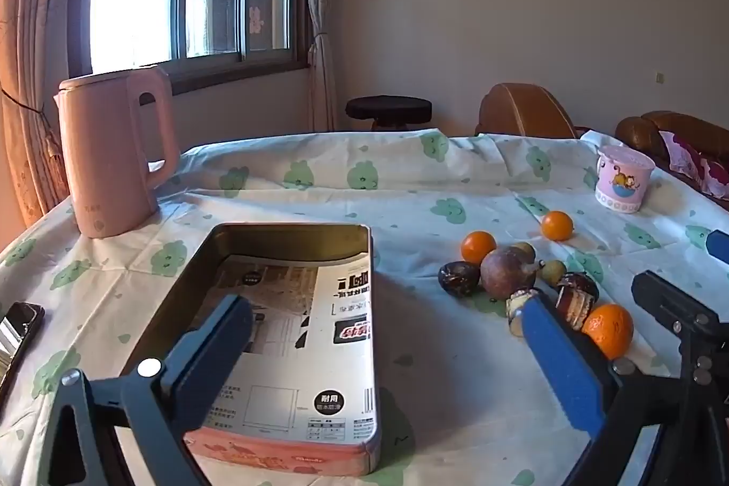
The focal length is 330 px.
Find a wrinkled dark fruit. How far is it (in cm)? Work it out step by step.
Position in the image: (458, 278)
Endpoints: (438, 279), (479, 279)
Apparent size = 479 - 438 = 41 px
Actual size ≈ 3.5 cm
Distance = focal length × actual size / apparent size = 330 × 3.5 / 41 = 28.2 cm
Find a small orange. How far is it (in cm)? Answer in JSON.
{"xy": [609, 327], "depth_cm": 17.6}
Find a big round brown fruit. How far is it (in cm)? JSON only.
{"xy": [506, 271], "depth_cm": 24.3}
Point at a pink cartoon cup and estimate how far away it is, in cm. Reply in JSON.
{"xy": [624, 170], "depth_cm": 38.8}
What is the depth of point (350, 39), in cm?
239.6
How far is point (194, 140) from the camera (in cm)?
128.5
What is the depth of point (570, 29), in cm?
198.3
